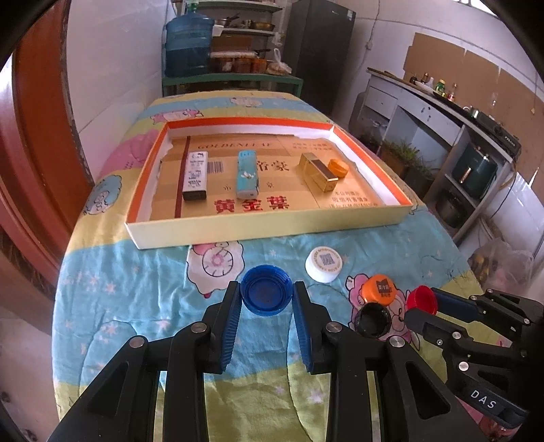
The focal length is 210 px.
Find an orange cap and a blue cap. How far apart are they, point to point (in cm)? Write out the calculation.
Orange cap: at (380, 290), depth ≈ 15.2 cm
Blue cap: at (265, 287), depth ≈ 12.2 cm
Offset in the image plane ≈ 9.6 cm
Depth offset = 15.2 - 12.2 = 3.0 cm
Straight-line distance = √(offset in the image plane² + depth offset²) = √(9.6² + 3.0²) = 10.1 cm
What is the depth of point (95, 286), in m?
0.128
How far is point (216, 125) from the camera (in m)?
0.302
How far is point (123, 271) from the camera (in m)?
0.143
